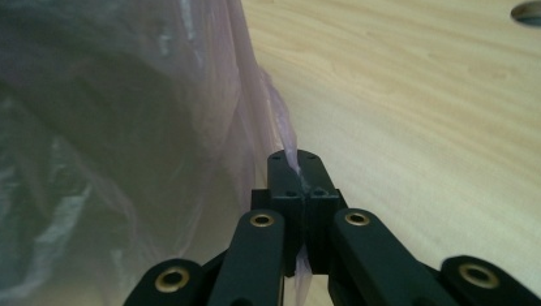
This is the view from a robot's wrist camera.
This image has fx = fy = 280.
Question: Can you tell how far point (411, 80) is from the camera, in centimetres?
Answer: 26.3

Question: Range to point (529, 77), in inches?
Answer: 9.1

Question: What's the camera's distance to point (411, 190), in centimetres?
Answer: 20.1

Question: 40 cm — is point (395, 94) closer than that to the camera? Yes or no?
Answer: Yes.

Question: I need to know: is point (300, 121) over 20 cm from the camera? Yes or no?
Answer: Yes.

